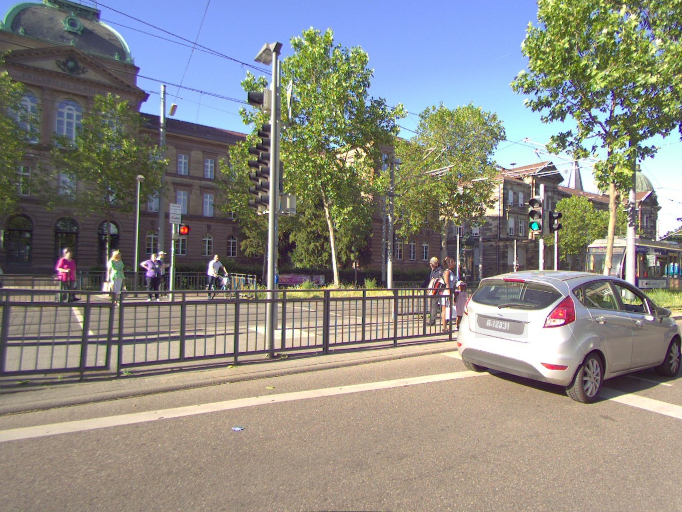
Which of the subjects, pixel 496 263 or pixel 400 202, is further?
pixel 496 263

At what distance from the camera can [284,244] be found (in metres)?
52.0

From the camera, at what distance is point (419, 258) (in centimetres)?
5310

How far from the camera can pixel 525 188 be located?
6752cm

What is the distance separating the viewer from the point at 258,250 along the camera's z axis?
48702 millimetres

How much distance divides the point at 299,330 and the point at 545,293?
212 inches

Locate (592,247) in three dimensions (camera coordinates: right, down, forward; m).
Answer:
(13.70, -0.44, 22.49)

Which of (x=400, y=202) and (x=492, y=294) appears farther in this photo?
(x=400, y=202)

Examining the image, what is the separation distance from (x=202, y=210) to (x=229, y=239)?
5690 mm

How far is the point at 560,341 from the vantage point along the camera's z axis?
4.44 meters

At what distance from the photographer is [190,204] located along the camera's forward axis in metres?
51.1

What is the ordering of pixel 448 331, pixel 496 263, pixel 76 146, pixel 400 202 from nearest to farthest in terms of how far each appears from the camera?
pixel 448 331
pixel 76 146
pixel 400 202
pixel 496 263

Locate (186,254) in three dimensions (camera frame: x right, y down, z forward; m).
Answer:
(-18.46, -0.15, 50.65)

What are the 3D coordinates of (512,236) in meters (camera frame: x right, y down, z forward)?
(26.97, -3.02, 65.43)

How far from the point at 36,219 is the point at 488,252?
57545mm

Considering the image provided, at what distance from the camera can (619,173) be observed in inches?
474

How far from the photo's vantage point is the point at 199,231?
5150 cm

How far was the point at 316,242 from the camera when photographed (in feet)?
142

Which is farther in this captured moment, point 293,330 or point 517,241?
point 517,241

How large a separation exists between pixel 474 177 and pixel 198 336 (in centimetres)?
3222

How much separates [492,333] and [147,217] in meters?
49.8

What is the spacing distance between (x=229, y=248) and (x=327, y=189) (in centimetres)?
3596

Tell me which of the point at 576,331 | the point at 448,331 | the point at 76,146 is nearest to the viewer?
the point at 576,331
